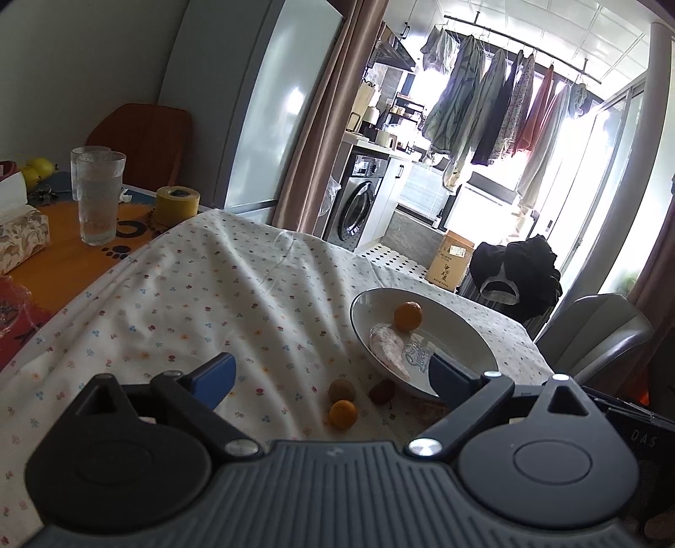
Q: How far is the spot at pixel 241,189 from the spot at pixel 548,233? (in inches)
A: 81in
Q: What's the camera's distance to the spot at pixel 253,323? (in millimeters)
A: 333mm
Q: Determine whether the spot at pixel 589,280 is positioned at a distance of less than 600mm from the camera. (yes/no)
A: no
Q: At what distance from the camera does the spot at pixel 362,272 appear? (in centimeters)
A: 54cm
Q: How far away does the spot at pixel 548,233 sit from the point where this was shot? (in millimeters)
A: 1862mm
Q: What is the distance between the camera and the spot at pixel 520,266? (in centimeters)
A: 114cm
